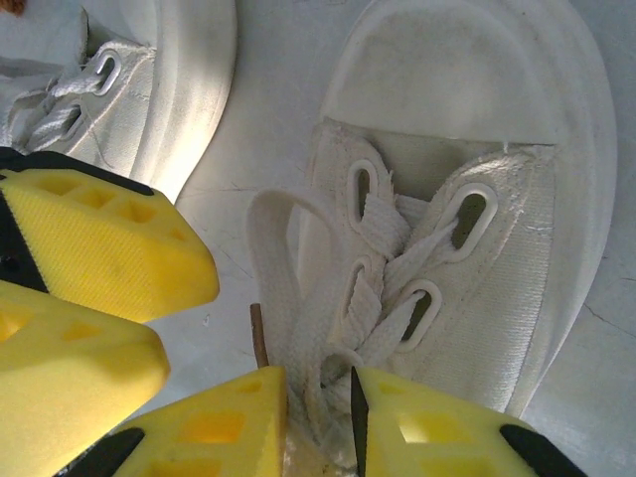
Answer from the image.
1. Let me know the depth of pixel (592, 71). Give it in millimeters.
106 millimeters
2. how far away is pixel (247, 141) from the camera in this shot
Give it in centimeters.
21.5 centimeters
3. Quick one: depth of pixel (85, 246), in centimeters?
11.0 centimeters
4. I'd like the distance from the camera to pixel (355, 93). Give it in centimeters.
12.2 centimeters
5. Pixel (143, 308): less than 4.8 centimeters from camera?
No
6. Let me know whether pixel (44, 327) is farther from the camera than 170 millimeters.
No
